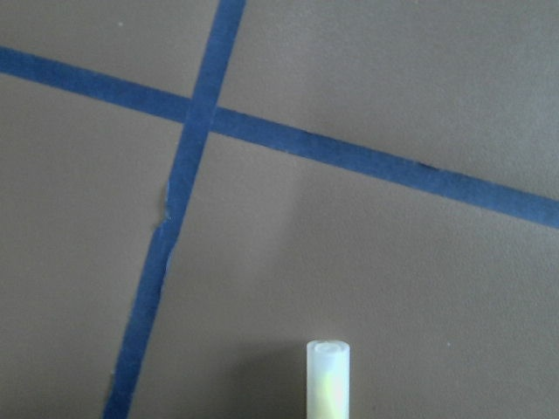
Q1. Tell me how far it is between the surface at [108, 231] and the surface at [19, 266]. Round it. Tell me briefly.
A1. The surface at [108, 231] and the surface at [19, 266] are 4cm apart.

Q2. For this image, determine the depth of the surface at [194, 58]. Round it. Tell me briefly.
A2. The surface at [194, 58] appears at a camera distance of 16cm.

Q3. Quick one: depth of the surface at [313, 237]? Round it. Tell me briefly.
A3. Seen from the camera, the surface at [313, 237] lies at a depth of 16cm.

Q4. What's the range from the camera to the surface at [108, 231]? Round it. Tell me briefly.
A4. Relative to the camera, the surface at [108, 231] sits at a depth of 16cm.

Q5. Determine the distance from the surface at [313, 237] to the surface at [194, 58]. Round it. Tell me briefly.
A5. The estimated distance from the surface at [194, 58] to the surface at [313, 237] is 8cm.

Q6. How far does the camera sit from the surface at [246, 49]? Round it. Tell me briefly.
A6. The distance from the camera to the surface at [246, 49] is 16cm.

